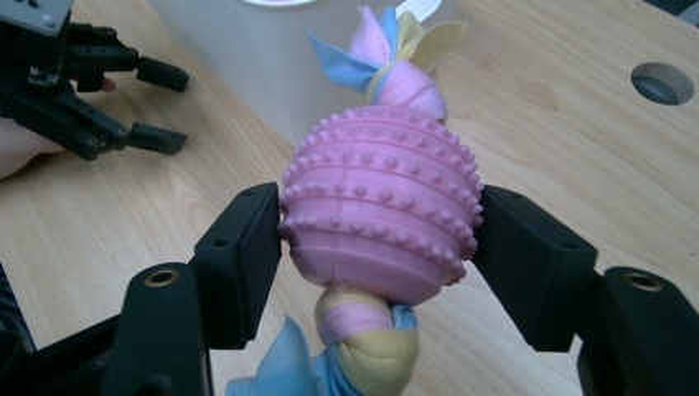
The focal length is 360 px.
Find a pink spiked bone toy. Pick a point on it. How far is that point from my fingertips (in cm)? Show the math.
Where the fingertips would meet: pixel (377, 218), depth ≈ 11.2 cm
Pink spiked bone toy: pixel (379, 198), depth ≈ 7.8 cm
Forward = object depth − fingertip depth = 7.8 − 11.2 = -3.4 cm
Right of the fingertips ≈ -0.2 cm
Down from the fingertips ≈ -0.6 cm
Distance = √(forward² + right² + down²) = √((-3.4)² + (-0.2)² + (-0.6)²) = 3.5 cm
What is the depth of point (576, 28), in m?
0.349
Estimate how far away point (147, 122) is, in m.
0.325
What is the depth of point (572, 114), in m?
0.306
